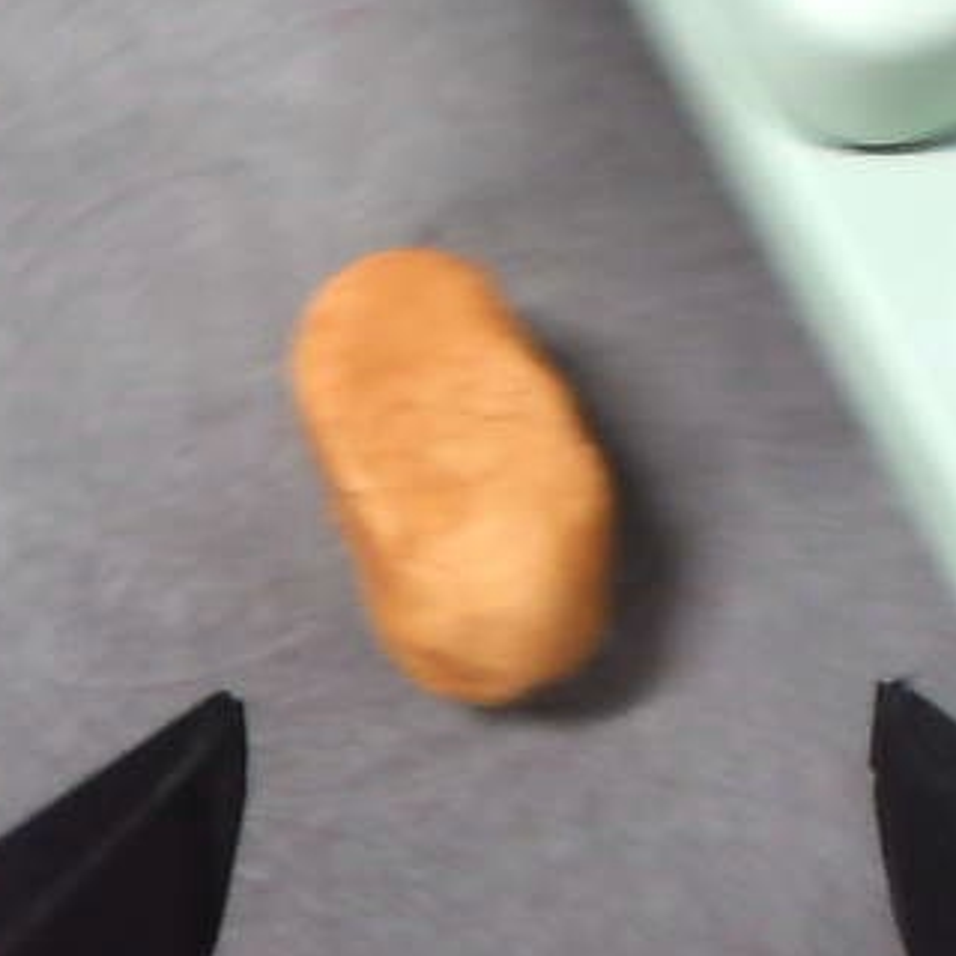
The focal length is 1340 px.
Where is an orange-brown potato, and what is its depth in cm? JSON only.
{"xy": [467, 482], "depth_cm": 24.2}
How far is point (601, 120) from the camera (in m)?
0.328
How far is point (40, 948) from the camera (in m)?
0.083
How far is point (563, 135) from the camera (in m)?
0.327
